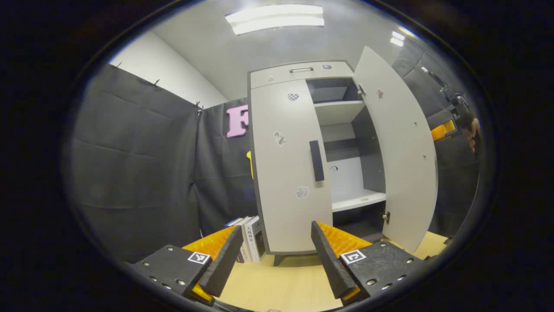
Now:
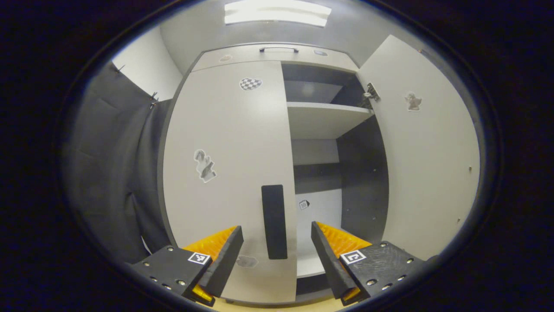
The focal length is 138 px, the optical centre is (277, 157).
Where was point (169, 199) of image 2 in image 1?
[258, 160]
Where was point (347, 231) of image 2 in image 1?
[368, 188]
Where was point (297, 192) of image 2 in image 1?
[328, 160]
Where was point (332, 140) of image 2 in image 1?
[348, 123]
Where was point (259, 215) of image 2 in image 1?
[309, 159]
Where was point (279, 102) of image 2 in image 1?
[311, 107]
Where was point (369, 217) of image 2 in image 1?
[377, 171]
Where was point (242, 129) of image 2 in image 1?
[296, 121]
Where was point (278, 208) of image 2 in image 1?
[318, 153]
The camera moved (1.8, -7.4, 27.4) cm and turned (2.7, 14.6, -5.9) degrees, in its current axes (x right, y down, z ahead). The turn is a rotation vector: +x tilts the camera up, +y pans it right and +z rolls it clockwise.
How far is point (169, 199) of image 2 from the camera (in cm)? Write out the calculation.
In image 1: (258, 160)
Lens distortion: too large to triangulate
Depth by eye ~ 19.9 cm
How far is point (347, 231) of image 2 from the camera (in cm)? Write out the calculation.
In image 1: (368, 188)
Lens distortion: too large to triangulate
Depth by eye ~ 42.2 cm
